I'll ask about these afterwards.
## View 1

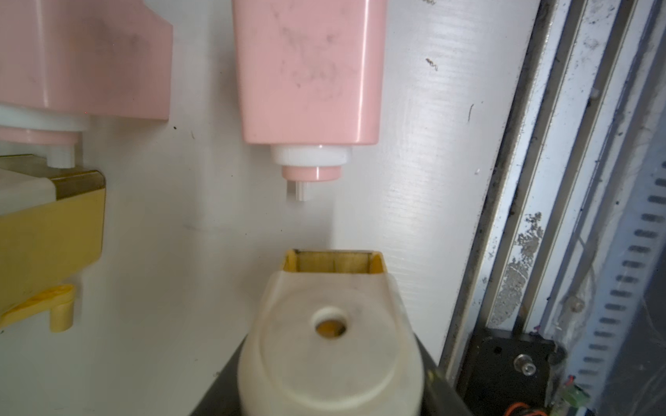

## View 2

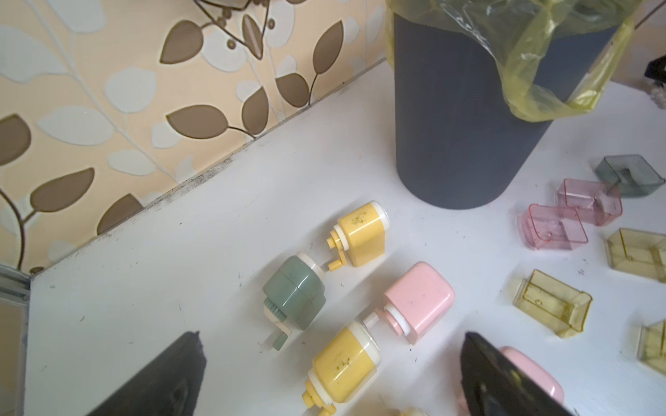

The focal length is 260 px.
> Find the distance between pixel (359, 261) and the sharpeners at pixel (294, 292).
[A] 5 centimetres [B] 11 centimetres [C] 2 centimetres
[B] 11 centimetres
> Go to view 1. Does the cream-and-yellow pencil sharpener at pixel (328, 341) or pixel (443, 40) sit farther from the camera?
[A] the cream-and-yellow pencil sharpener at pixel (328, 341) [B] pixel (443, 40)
[B] pixel (443, 40)
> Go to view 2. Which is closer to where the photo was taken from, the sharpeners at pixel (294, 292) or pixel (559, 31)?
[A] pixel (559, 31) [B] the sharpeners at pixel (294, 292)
[A] pixel (559, 31)
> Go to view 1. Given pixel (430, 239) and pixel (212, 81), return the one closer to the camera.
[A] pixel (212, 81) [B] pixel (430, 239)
[A] pixel (212, 81)
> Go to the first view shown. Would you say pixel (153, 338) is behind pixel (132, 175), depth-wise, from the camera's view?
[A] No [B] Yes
[B] Yes
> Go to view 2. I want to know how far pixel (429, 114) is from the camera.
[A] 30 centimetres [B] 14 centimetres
[A] 30 centimetres
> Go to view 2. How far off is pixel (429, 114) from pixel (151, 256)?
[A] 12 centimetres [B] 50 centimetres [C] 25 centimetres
[B] 50 centimetres
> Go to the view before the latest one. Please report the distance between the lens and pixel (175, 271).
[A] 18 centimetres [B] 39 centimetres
[A] 18 centimetres
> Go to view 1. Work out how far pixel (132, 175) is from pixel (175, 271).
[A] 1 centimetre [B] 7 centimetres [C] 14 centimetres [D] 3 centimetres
[B] 7 centimetres
